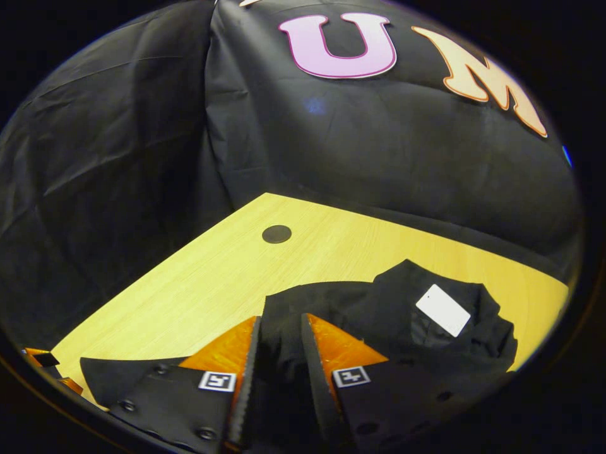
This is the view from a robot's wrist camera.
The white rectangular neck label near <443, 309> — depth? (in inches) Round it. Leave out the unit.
7

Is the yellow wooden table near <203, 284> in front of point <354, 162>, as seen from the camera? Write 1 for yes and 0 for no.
1

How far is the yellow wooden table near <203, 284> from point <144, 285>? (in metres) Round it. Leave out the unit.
0.11

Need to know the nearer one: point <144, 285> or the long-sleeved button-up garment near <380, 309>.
long-sleeved button-up garment near <380, 309>

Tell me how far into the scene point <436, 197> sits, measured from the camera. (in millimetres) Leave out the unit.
404

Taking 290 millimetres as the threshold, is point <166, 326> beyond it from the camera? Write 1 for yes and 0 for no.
0

